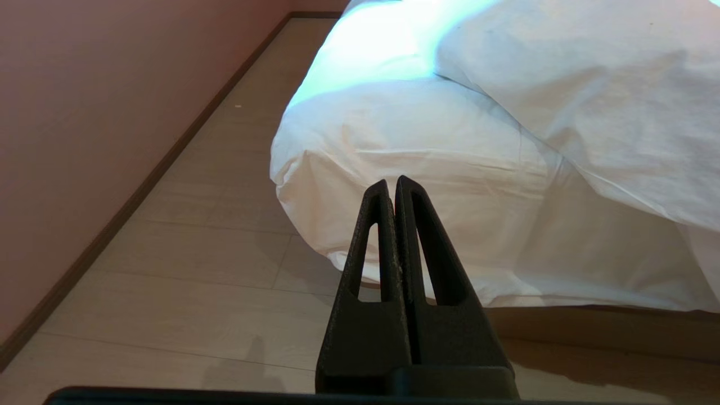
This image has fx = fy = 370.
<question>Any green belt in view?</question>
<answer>nope</answer>
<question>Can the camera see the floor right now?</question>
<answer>yep</answer>
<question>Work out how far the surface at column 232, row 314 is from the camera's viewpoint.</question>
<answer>roughly 92.8 cm</answer>
